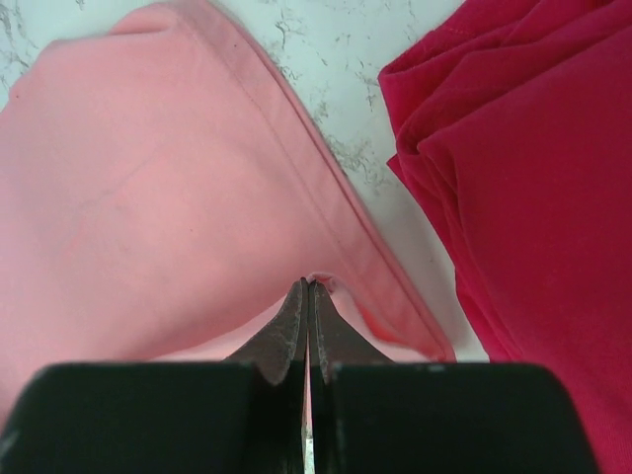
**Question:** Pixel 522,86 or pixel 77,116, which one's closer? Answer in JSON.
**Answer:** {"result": "pixel 522,86"}

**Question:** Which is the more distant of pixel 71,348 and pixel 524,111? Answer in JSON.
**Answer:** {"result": "pixel 71,348"}

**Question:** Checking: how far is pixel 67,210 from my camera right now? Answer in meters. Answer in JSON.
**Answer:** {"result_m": 0.32}

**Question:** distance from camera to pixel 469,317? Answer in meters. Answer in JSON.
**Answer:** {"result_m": 0.19}

